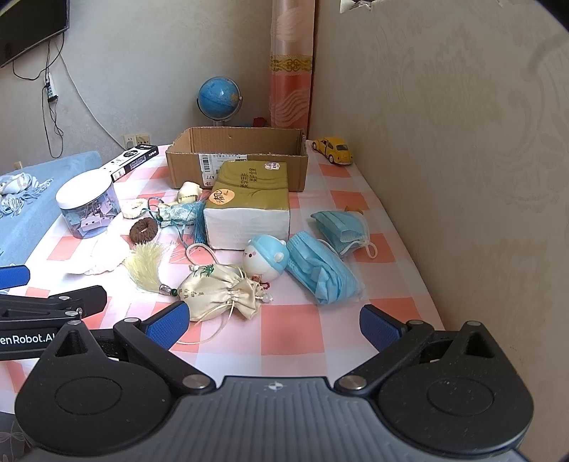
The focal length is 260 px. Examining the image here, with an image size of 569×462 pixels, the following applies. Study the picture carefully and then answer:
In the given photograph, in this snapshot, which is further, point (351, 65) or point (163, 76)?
point (163, 76)

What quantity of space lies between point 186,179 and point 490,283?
441 mm

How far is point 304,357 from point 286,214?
0.149m

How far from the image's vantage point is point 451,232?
248 millimetres

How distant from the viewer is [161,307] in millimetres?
250

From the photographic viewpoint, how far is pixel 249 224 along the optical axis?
0.962 ft

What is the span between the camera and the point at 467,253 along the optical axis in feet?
0.727

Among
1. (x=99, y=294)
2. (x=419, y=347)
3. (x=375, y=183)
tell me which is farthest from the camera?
(x=375, y=183)

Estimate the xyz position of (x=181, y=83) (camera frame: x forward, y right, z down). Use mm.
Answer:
(1140, -498, -843)

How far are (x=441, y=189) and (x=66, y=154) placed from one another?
6.390 feet

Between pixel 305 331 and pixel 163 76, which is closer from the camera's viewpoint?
pixel 305 331

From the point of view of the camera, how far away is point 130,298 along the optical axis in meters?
0.254

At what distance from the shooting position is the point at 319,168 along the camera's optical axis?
499 mm

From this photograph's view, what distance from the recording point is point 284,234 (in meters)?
0.302

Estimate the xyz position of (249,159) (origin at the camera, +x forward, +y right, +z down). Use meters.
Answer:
(0.384, -0.040, -0.128)

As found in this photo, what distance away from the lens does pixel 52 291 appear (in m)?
0.249

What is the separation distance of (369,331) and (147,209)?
1.143 ft

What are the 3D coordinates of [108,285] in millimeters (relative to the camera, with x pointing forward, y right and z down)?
(265, -199, 49)

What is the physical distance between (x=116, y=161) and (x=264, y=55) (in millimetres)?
1018

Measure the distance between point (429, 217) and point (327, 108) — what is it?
1.882 feet

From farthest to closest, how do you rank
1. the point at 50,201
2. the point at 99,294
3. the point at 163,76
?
1. the point at 163,76
2. the point at 50,201
3. the point at 99,294

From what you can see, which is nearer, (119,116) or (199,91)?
(199,91)

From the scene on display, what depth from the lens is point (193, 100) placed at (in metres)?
1.214
